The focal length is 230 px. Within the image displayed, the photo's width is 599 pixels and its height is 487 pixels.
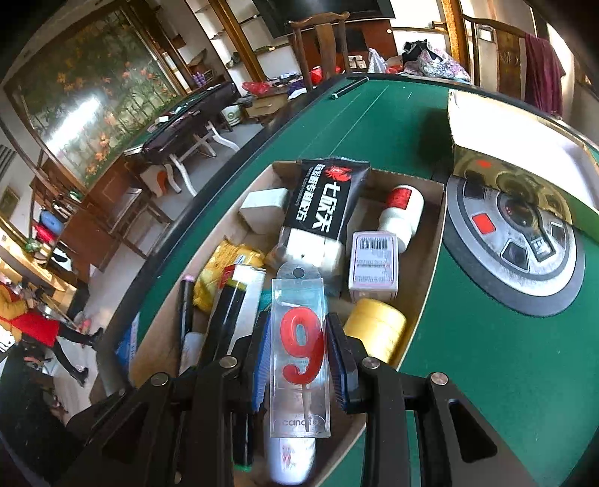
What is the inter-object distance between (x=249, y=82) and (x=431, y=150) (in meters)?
2.749

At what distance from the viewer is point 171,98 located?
219.6cm

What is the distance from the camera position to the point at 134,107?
6.088 ft

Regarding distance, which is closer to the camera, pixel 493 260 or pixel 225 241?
pixel 493 260

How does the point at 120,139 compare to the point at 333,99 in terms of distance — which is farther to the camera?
the point at 120,139

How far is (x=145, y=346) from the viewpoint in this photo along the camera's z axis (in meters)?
0.190

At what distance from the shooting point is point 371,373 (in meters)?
0.068

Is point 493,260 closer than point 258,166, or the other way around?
point 493,260

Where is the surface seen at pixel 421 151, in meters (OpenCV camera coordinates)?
(0.167, -0.143, 0.250)

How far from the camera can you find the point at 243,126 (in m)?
2.456

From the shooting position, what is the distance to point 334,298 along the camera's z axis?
18.6 cm

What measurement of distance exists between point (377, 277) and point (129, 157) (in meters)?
2.120

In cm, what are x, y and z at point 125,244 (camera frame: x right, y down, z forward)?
(-137.9, -11.5, 148.7)

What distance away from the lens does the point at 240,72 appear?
2118mm

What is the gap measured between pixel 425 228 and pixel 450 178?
0.306 ft

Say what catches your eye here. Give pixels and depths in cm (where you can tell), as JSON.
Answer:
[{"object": "round grey disc", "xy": [517, 240]}, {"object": "gold-edged tray", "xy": [524, 150]}, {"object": "black pouch", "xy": [325, 202], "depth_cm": 18.0}, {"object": "clear candle pack", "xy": [300, 348]}, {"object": "yellow tape roll", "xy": [374, 329], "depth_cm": 12.8}, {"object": "white bottle", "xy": [402, 209], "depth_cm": 16.9}]

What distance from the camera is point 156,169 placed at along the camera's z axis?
211.9 cm

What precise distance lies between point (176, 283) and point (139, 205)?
67.75 inches
